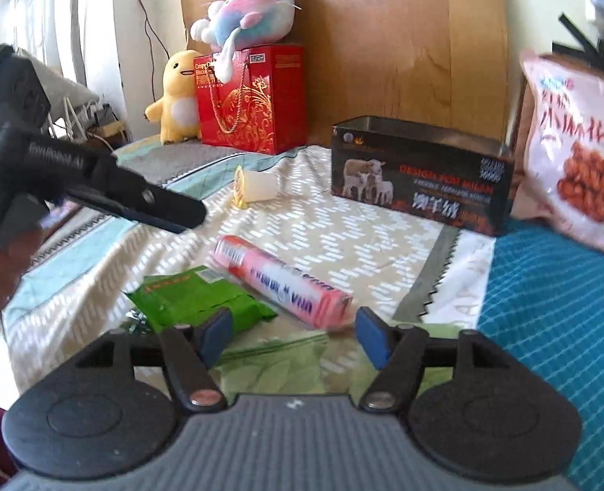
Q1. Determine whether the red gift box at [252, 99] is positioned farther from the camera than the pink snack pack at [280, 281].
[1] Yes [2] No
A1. 1

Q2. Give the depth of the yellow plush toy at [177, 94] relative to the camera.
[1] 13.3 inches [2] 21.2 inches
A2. 2

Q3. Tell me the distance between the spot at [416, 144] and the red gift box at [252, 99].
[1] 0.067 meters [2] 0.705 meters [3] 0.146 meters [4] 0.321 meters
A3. 4

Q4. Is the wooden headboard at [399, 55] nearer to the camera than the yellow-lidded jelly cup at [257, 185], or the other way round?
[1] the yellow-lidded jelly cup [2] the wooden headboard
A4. 1

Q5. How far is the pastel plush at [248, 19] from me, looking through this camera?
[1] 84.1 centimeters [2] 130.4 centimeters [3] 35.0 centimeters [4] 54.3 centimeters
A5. 3

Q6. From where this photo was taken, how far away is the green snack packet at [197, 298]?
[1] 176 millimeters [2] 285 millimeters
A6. 1

